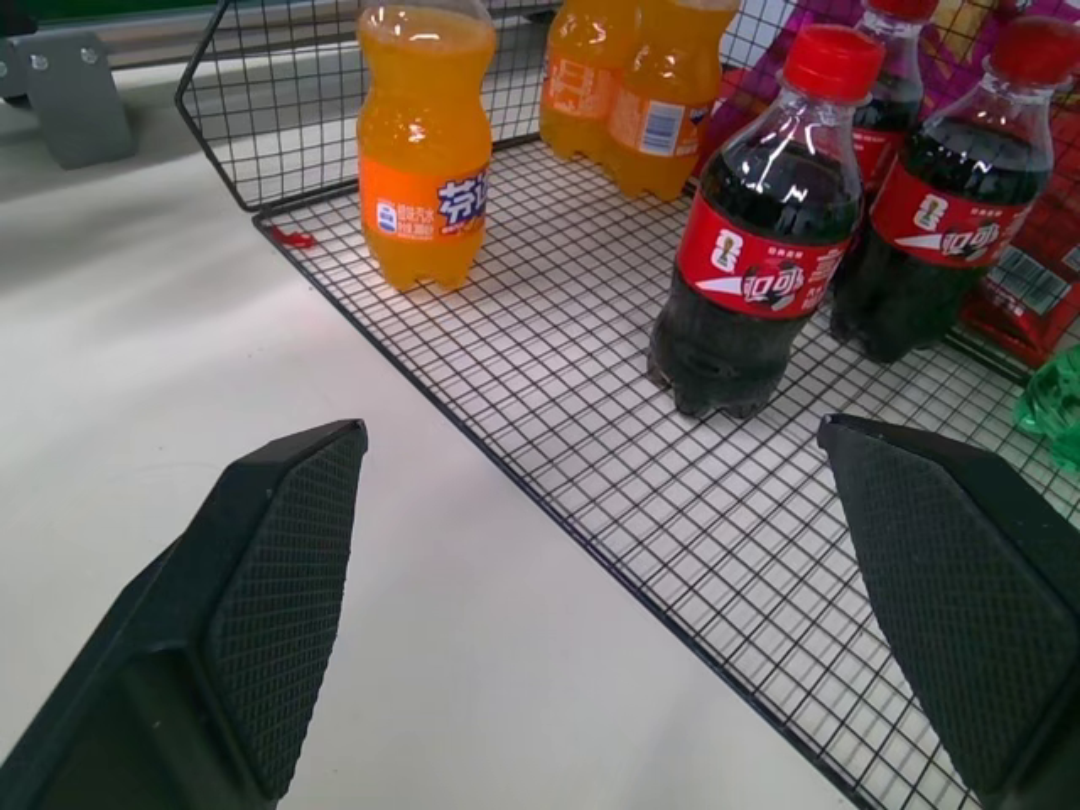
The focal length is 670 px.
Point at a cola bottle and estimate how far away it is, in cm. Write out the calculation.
Pixel: (751, 230)
Edges: (680, 410), (857, 33)
Size in pixels = √((857 - 680)² + (410 - 33)²) = 416 px
Physical size ≈ 15.6 cm
Depth = focal length × physical size / size in pixels = 670 × 15.6 / 416 = 25.1 cm
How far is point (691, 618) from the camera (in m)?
0.24
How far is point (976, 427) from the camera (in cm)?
33.1
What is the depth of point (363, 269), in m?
0.35
